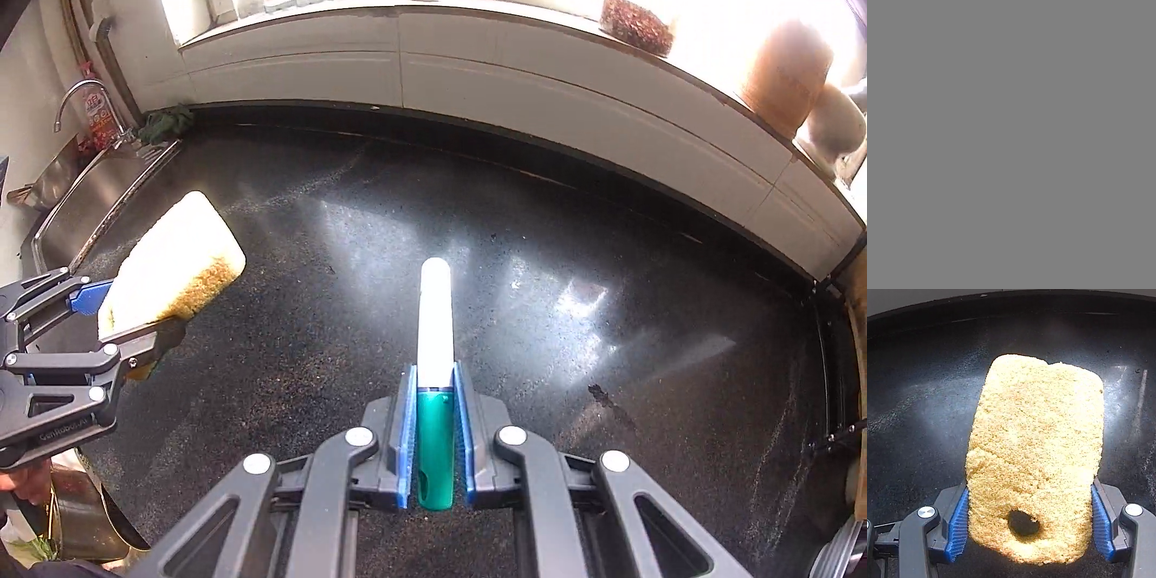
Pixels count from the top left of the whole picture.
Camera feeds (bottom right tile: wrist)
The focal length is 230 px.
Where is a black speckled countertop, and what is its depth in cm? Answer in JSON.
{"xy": [876, 429], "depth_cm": 25.0}
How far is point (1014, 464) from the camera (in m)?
0.10
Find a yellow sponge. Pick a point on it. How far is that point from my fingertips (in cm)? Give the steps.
Where the fingertips would meet: pixel (1027, 469), depth ≈ 13.1 cm
Yellow sponge: pixel (1037, 451), depth ≈ 10.1 cm
Ahead = object depth - fingertip depth = 10.1 - 13.1 = -3.0 cm
Right of the fingertips ≈ 0.5 cm
Down from the fingertips ≈ -1.6 cm
Total distance = √(ahead² + right² + down²) = √((-3.0)² + 0.5² + (-1.6)²) = 3.4 cm
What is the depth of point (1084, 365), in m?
0.32
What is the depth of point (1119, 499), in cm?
8.4
